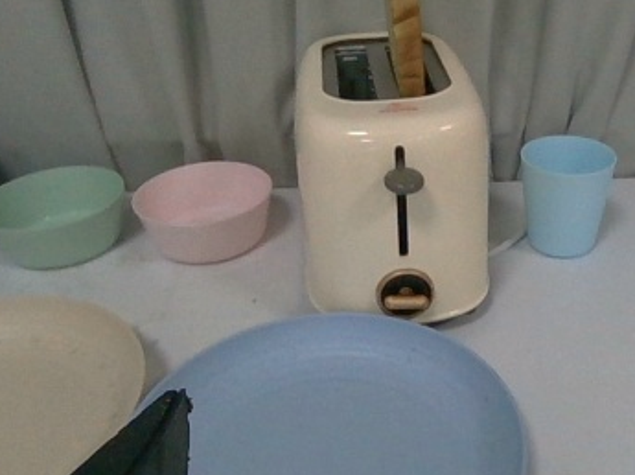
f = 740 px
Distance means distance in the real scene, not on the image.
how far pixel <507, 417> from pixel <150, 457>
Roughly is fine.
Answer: Around 37 cm.
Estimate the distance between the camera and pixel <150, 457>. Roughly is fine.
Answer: Around 9 cm.
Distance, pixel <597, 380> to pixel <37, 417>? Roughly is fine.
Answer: Around 36 cm.
